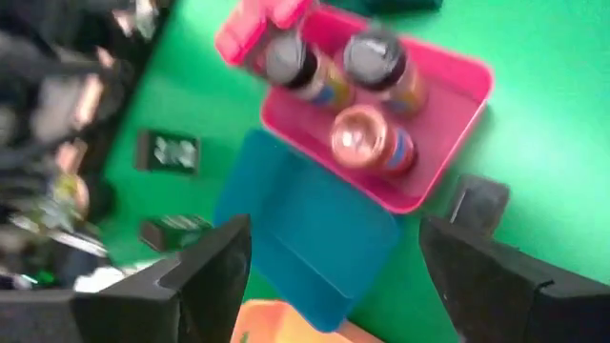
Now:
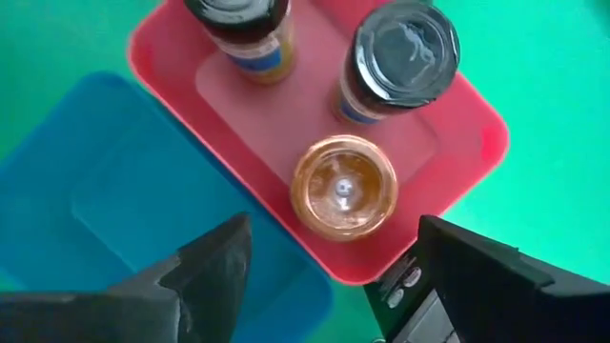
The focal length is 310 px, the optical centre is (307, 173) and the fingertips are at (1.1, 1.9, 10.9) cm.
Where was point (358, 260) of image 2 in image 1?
[408, 193]
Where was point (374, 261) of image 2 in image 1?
[418, 190]
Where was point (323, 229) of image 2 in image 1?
[350, 164]
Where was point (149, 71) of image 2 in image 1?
[275, 126]
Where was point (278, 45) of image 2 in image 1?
[322, 82]
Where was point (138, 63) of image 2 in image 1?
[268, 122]
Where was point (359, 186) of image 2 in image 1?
[360, 131]
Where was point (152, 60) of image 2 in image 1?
[275, 119]
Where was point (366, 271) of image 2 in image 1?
[413, 198]
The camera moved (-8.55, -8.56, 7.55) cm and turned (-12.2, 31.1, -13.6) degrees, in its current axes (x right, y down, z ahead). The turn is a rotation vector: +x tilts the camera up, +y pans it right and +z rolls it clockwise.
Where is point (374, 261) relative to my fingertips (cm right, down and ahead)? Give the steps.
In image 1: (418, 190)
Lens distortion: small
Corrected for the turn = (418, 190) rotated by (12.2, -31.1, 13.6) degrees = (247, 128)
Parallax in y = 128 − 261 = -133 px
Pixels from centre = 128 − 173 = -45 px
Depth = (focal length × move down − pixels from centre × move ahead) ÷ parallax = (310 × (-8.56) − (-45) × 7.55) ÷ (-133) = (-2653.6 − (-339.75)) ÷ (-133) = -2313.85 ÷ (-133) = 17.4 cm
Right of the camera = (x − centre x) × depth ÷ focal length = (374 − 307) × 17.4 ÷ 310 = 3.8 cm
Down from the camera = (y − centre y) × depth ÷ focal length = (261 − 173) × 17.4 ÷ 310 = 4.9 cm
From the fingertips = (right, down, depth) − fingertips = (3.8, 4.9, 17.4) − (1.1, 1.9, 10.9) = (2.7, 3.0, 6.5) cm
If I closed now, would that point be between the fingertips? no
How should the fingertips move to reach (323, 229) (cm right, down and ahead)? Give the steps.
In image 1: (350, 164)
Lens distortion: small
Corrected for the turn = (350, 164) rotated by (12.2, -31.1, 13.6) degrees = (184, 82)
Parallax in y = 82 − 229 = -147 px
Pixels from centre = 82 − 173 = -91 px
Depth = (focal length × move down − pixels from centre × move ahead) ÷ parallax = (310 × (-8.56) − (-91) × 7.55) ÷ (-147) = (-2653.6 − (-687.05)) ÷ (-147) = -1966.55 ÷ (-147) = 13.4 cm
Right of the camera = (x − centre x) × depth ÷ focal length = (323 − 307) × 13.4 ÷ 310 = 0.7 cm
Down from the camera = (y − centre y) × depth ÷ focal length = (229 − 173) × 13.4 ÷ 310 = 2.4 cm
From the fingertips = (right, down, depth) − fingertips = (0.7, 2.4, 13.4) − (1.1, 1.9, 10.9) = (-0.4, 0.5, 2.5) cm
If I closed now, would that point be between the fingertips? no
